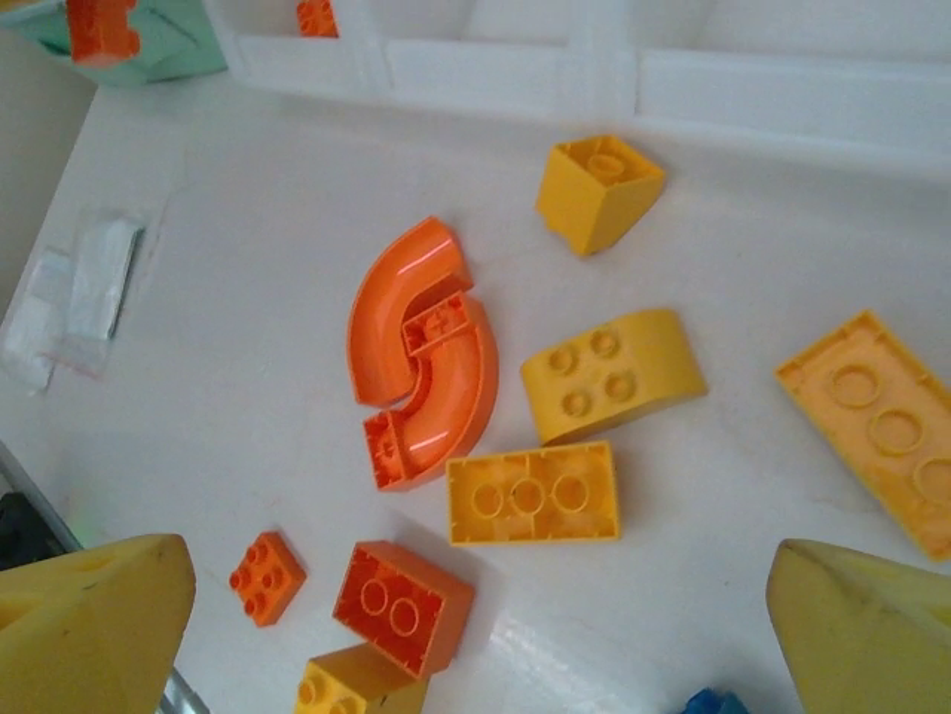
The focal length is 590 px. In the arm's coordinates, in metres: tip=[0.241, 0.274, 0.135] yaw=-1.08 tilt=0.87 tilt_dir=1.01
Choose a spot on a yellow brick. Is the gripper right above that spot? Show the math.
Yellow brick: pixel (629, 368)
Spot straight below the gripper: (663, 539)
Offset right in the image ≈ -0.003 m
Offset up in the image ≈ 0.055 m
Image right, in the arm's axes = (cos(yaw), sin(yaw)) = (cos(-1.08), sin(-1.08)) = (0.471, -0.882)
Image up, in the arm's axes = (-sin(yaw), cos(yaw)) = (0.882, 0.471)
Move = offset right * image right + offset up * image up = -0.003 * (0.471, -0.882) + 0.055 * (0.882, 0.471) = (0.047, 0.029) m
New position = tip + move = (0.241, 0.274) + (0.047, 0.029) = (0.288, 0.303) m
Distance to move = sqrt(0.047^2 + 0.029^2) = 0.055 m
Lined up (within 0.02 m)? 0.055 >= 0.02, so no
